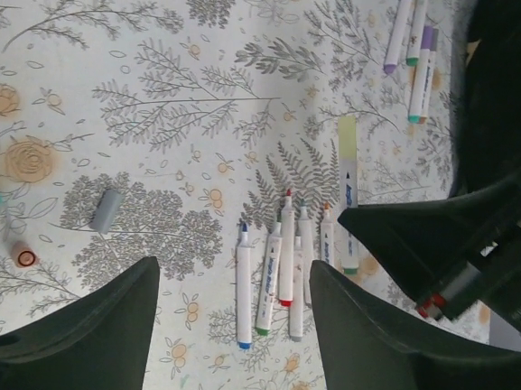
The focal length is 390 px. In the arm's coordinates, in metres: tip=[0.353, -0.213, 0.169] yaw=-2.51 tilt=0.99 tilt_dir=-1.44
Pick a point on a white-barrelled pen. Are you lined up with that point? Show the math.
White-barrelled pen: at (244, 321)
Where the gripper would land if it went straight down: (106, 234)
Offset right in the picture: about 0.117 m
Offset up in the picture: about -0.083 m
Picture right, in the arm's axes = (cos(yaw), sin(yaw)) = (cos(-2.51), sin(-2.51)) = (-0.807, -0.590)
Picture up, in the arm's axes = (-sin(yaw), cos(yaw)) = (0.590, -0.807)
Move = offset right * picture right + offset up * picture up = 0.117 * (-0.807, -0.590) + (-0.083) * (0.590, -0.807) = (-0.143, -0.002) m
Target = tip + move = (0.353, -0.213) + (-0.143, -0.002) = (0.210, -0.215) m
Length of the move = sqrt((-0.143)^2 + (-0.002)^2) = 0.143 m
Lined up (within 0.02 m)? 0.143 >= 0.02, so no
